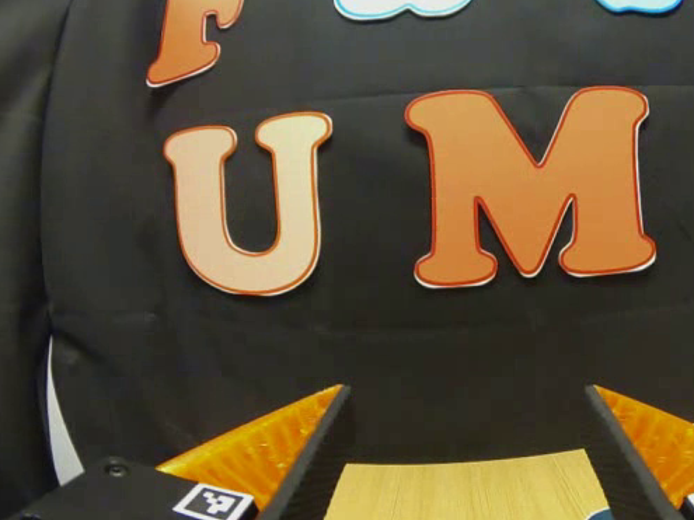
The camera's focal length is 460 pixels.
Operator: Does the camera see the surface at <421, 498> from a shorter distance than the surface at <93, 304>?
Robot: yes
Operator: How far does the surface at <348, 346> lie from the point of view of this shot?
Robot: 849 millimetres
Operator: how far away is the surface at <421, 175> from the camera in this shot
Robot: 766 millimetres
